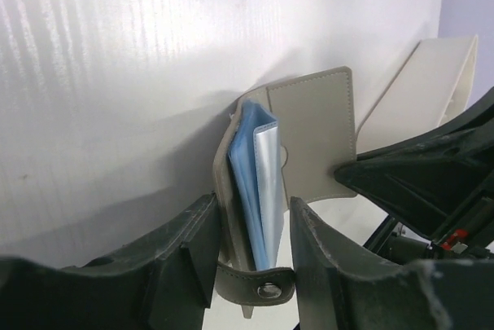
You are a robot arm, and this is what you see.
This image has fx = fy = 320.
Ignoring left-right and up-down, how far ahead of the fingers along the approach axis is the card holder at (312, 105)?

Along the gripper's pointing direction, the card holder at (312, 105) lies ahead of the fingertips by 0.088m.

Is the card holder at (312, 105) on the gripper's right or left side?

For alignment with the card holder at (312, 105), the direction of travel is right.

